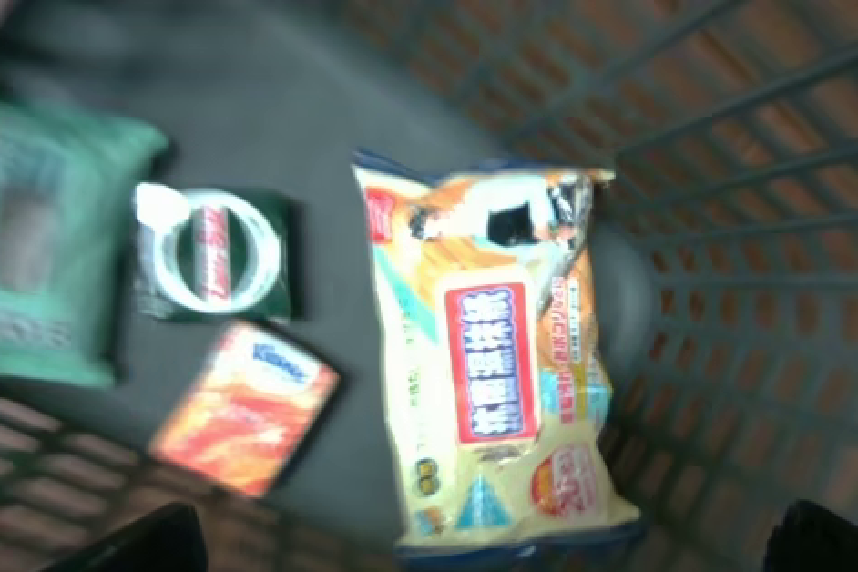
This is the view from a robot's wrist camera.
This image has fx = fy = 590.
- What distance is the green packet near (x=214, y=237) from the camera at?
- 27 centimetres
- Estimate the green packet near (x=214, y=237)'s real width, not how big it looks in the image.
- 7 centimetres
